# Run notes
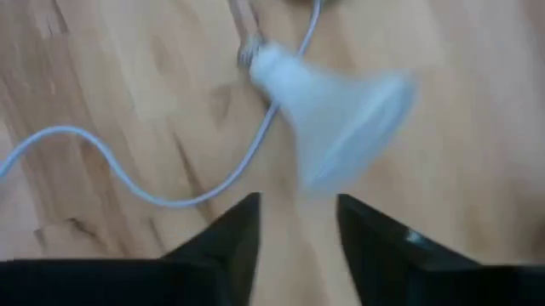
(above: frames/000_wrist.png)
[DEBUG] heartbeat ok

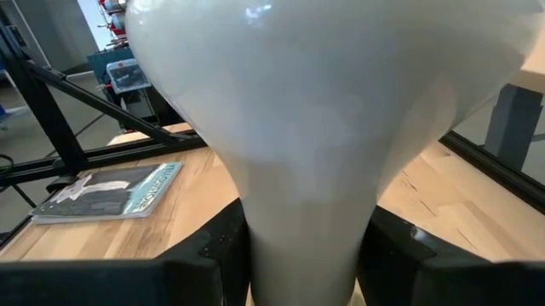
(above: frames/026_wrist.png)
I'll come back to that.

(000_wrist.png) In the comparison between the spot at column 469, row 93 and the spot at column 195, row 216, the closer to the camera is the spot at column 195, row 216.
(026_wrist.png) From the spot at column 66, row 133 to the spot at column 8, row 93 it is 4133 millimetres.
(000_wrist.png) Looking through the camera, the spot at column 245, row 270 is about 75 millimetres away.
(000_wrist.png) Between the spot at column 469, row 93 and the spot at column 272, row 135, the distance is 184 millimetres.
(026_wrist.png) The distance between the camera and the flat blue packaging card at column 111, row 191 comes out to 478 millimetres.
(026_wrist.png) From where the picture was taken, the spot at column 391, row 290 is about 70 millimetres away.
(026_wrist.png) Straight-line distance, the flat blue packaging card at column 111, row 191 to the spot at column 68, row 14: 3956 millimetres.
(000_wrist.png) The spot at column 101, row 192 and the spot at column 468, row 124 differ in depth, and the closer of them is the spot at column 101, row 192.
